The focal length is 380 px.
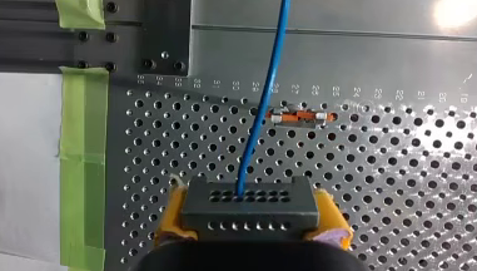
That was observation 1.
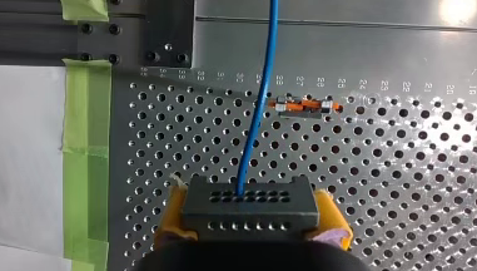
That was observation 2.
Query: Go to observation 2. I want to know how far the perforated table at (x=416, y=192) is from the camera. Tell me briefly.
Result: About 14.4 inches.
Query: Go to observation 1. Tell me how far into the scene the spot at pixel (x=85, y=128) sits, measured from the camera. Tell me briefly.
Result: Estimated at 16.0 inches.
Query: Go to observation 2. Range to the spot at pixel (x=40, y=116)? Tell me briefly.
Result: I'd say 16.2 inches.
